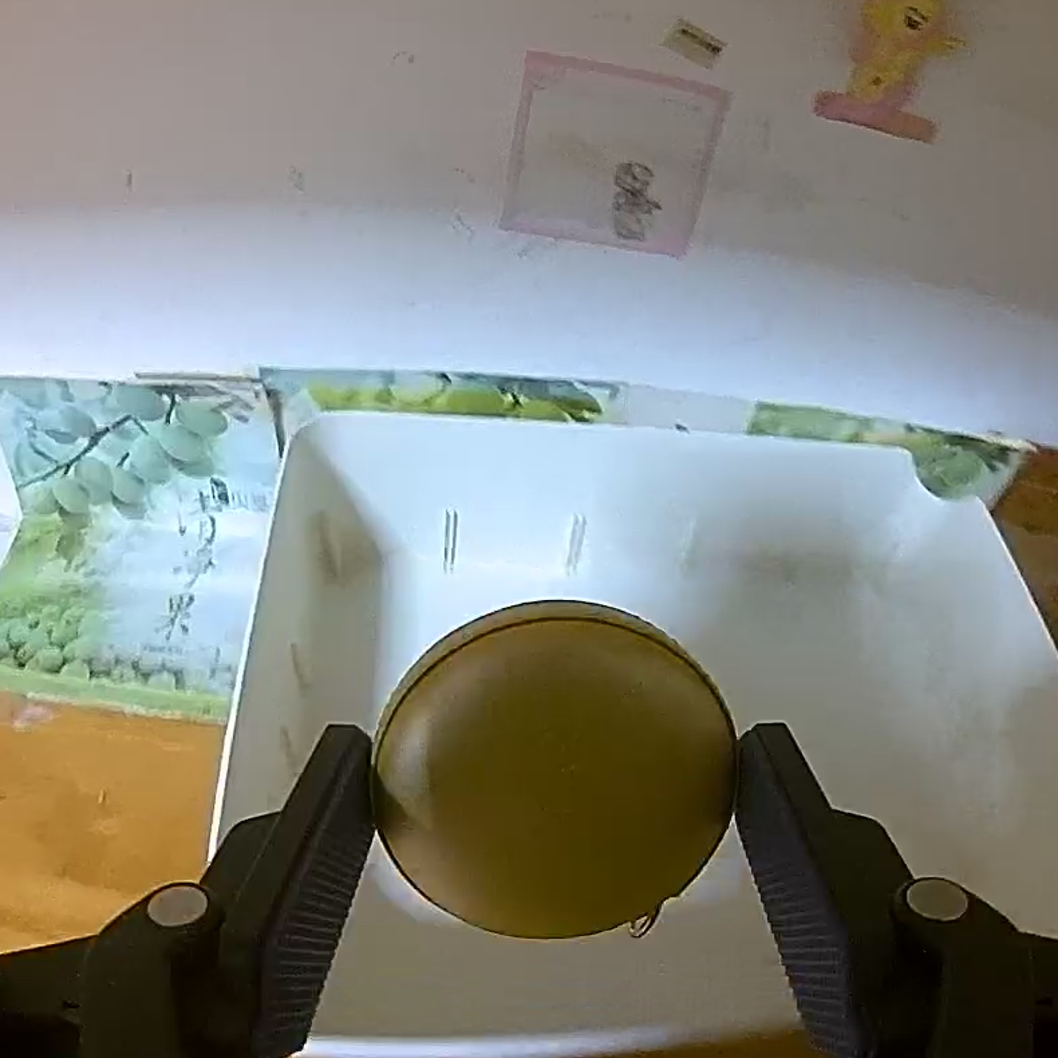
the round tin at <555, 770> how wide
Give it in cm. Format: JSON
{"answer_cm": 4.8}
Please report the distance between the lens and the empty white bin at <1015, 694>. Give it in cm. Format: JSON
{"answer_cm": 31.0}
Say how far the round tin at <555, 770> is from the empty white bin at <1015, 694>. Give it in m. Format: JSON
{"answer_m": 0.293}
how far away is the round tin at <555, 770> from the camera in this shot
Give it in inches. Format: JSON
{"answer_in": 3.9}
